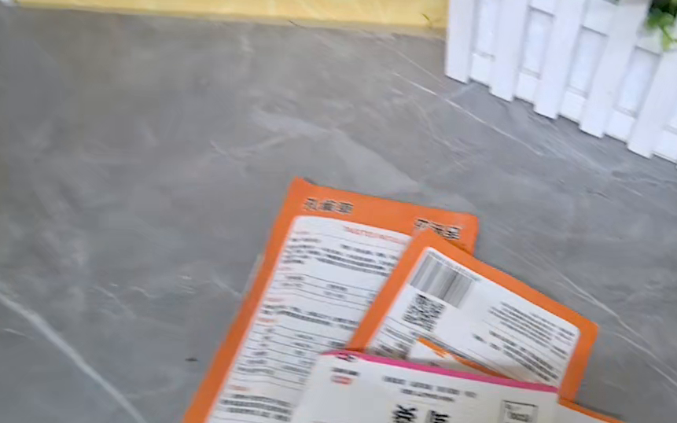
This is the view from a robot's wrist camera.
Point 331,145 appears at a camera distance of 36.8 centimeters.
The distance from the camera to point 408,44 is 44.1 centimeters.
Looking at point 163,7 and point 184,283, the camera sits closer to point 184,283.
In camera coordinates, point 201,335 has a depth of 28.3 centimeters.
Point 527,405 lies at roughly 21.3 centimeters from the camera.
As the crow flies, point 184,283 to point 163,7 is 27.4 centimeters.
